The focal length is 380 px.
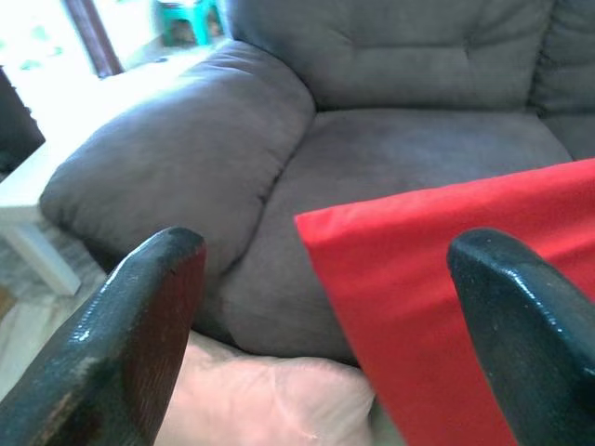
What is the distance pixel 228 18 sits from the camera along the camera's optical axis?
0.849 metres

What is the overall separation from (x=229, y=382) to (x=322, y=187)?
313mm

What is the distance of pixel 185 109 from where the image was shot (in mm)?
572

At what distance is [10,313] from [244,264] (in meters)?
0.892

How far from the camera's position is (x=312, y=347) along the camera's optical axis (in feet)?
1.690

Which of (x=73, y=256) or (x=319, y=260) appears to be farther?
(x=73, y=256)

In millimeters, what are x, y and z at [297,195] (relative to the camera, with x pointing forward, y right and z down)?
(582, -3, -41)

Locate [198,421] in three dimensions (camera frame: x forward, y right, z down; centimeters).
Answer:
(51.1, -13.8, 27.3)

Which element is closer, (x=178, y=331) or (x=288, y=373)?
(x=178, y=331)

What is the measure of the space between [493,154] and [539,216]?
0.392m

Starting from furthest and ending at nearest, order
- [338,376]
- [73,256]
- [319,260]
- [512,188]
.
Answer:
[73,256] → [338,376] → [319,260] → [512,188]

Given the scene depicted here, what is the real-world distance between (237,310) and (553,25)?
794mm

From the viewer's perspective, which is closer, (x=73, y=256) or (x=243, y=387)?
(x=243, y=387)

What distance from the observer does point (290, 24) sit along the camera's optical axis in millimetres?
797

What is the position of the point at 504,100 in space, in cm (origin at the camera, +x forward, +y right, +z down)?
(78.3, 42.9, -25.4)

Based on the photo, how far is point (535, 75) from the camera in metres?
0.770

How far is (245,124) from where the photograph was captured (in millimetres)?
609

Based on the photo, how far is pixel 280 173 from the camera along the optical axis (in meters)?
0.634

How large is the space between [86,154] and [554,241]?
1.705 feet

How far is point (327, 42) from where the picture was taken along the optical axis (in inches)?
31.39

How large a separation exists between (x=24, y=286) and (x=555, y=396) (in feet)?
4.412

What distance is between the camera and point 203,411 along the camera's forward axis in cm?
50.8

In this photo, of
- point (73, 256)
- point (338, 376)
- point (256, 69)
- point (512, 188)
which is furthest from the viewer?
point (73, 256)
